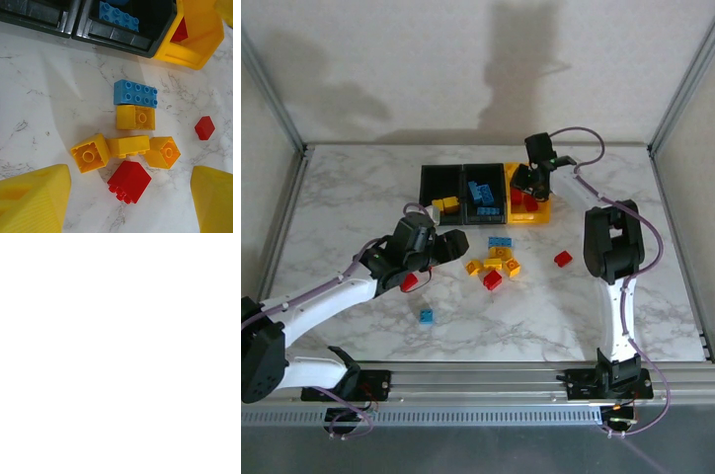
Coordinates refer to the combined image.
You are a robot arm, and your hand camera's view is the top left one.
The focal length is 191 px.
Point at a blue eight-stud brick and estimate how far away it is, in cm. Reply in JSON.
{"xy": [135, 94], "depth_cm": 26.1}
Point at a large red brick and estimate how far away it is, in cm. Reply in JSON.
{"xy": [129, 181], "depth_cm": 22.4}
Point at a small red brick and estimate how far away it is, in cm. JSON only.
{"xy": [205, 127], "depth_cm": 35.8}
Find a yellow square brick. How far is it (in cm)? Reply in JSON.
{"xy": [135, 118], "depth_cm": 25.9}
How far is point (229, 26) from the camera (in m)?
0.270
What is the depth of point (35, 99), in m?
0.202
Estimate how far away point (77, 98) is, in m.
0.231
